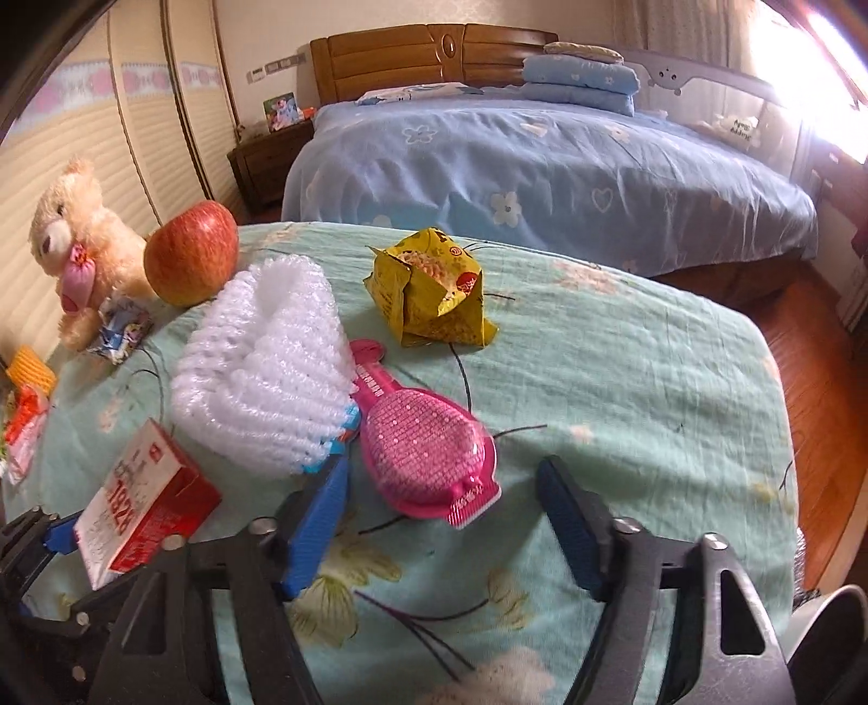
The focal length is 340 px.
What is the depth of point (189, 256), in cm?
18.5
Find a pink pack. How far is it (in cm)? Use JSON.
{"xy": [429, 456], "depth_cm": 11.1}
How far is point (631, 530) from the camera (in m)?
0.07
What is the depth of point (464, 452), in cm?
11.1
